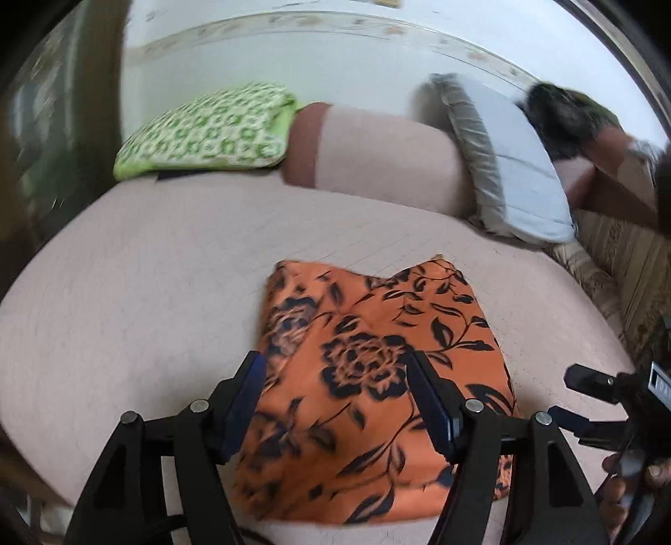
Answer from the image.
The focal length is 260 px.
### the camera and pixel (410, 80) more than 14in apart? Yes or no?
yes

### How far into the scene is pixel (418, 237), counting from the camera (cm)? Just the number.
47.3

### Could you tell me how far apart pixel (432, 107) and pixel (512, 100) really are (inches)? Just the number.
12.1

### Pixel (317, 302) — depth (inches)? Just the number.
9.4

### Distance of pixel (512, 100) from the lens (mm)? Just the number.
549

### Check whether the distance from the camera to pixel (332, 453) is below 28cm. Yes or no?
yes

